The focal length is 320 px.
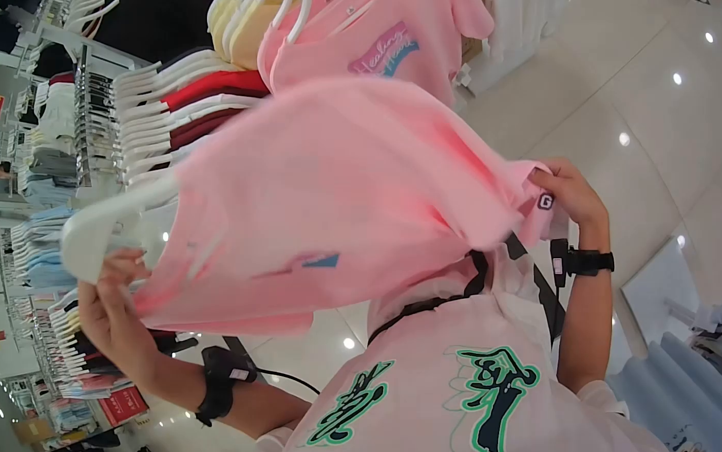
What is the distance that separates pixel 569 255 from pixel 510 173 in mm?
154

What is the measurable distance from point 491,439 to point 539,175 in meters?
0.322

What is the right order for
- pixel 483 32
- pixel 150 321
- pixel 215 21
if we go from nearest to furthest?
pixel 150 321 < pixel 215 21 < pixel 483 32

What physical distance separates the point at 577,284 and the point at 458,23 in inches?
21.43

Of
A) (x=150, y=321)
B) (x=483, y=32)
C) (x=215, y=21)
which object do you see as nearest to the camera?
(x=150, y=321)

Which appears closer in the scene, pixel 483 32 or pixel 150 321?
pixel 150 321

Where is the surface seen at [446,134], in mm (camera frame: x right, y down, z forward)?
(72, -76, 251)

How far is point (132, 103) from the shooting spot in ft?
1.490

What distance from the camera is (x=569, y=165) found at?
35.0 centimetres

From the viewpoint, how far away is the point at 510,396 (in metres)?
0.209

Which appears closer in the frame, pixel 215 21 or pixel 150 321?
pixel 150 321

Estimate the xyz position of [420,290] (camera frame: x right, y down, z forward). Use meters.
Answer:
(0.088, 0.098, 0.459)

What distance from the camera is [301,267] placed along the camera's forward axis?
1.418 feet

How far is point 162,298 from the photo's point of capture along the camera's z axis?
290 millimetres

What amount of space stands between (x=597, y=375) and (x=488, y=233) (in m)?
0.267

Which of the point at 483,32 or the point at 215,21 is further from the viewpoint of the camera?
the point at 483,32

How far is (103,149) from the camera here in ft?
1.388

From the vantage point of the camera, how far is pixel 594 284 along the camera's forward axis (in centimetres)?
33.2

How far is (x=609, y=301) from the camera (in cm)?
31.9

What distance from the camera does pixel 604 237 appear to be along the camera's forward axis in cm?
32.5

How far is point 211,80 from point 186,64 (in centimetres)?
9.1

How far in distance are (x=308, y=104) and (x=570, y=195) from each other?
337 millimetres

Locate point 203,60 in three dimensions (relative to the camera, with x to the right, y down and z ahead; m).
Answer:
(-0.313, -0.312, 0.497)
